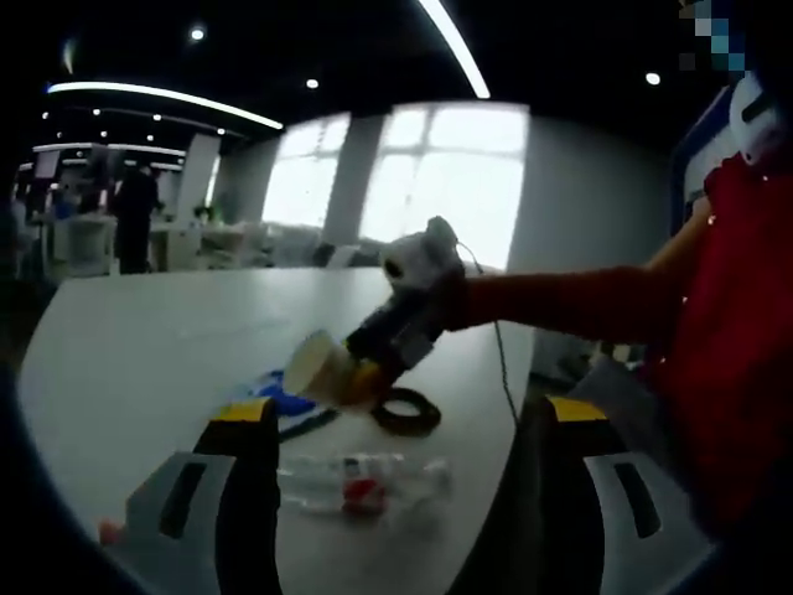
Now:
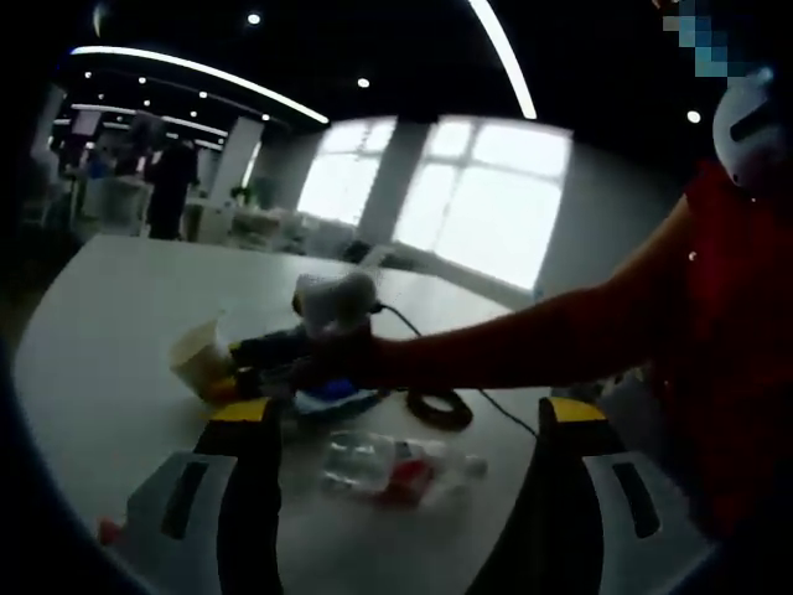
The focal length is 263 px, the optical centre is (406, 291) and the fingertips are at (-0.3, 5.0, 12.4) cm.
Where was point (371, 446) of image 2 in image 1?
[324, 465]
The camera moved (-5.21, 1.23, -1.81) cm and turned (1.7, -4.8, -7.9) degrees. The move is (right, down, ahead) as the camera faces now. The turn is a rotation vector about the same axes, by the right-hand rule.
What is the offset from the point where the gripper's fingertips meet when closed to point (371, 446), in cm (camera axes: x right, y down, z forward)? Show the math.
Same point in image 1: (324, 465)
Lens distortion: too large to triangulate
Depth ≈ 22.0 cm
Right of the camera ≈ -3.4 cm
Down from the camera ≈ 15.0 cm
From the fingertips = (right, down, depth) − fingertips = (-3.4, 15.0, 22.0) − (-0.3, 5.0, 12.4) = (-3.1, 10.0, 9.6) cm
Would the fingertips close on that exact spot? no
